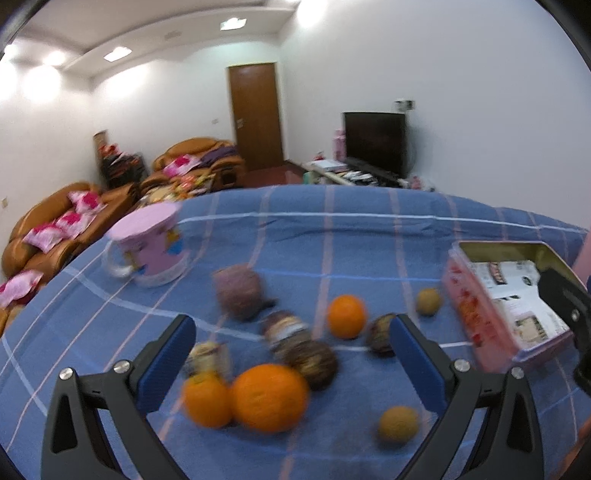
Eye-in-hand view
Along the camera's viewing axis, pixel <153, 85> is 284.2 centimetres out.
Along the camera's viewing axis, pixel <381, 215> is 28.7 centimetres out.
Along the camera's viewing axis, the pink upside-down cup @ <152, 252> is 23.8 centimetres out.
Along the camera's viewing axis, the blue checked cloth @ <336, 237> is 29.2 centimetres out.
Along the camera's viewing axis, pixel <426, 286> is 22.4 centimetres out.
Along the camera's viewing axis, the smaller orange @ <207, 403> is 10.8 centimetres out.
